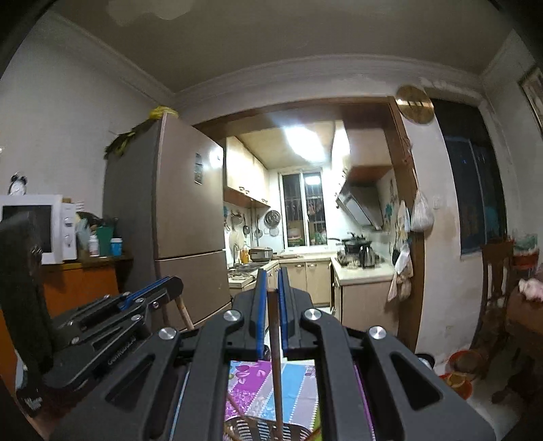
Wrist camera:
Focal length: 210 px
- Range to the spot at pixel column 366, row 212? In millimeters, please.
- 2075mm
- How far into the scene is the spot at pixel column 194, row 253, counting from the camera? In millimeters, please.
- 1012mm
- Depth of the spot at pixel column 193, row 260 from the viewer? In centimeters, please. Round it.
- 100cm
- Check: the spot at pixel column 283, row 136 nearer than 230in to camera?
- Yes
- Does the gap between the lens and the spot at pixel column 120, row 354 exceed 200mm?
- No
